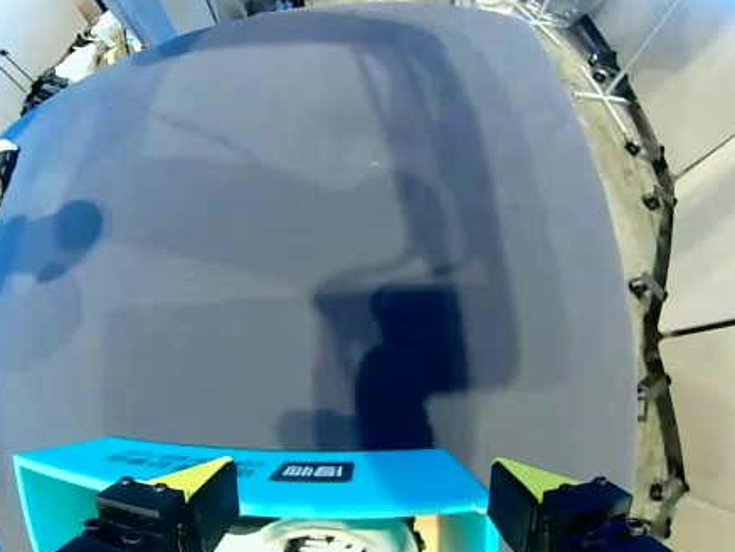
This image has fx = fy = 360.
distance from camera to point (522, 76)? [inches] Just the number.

16.5

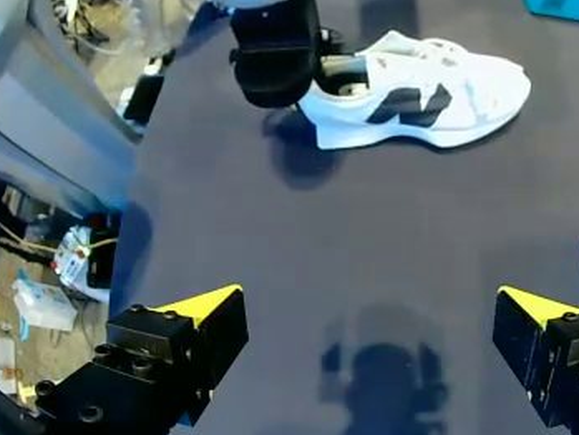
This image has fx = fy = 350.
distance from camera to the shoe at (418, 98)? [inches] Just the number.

13.5

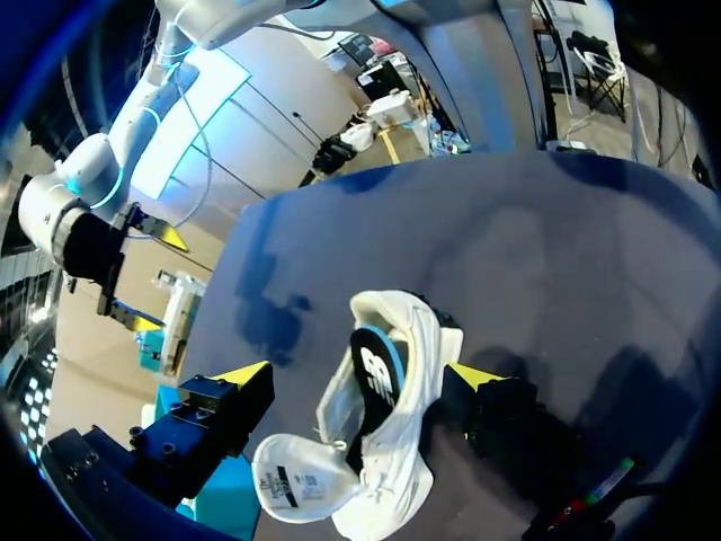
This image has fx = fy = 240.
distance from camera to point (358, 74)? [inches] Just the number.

69.9

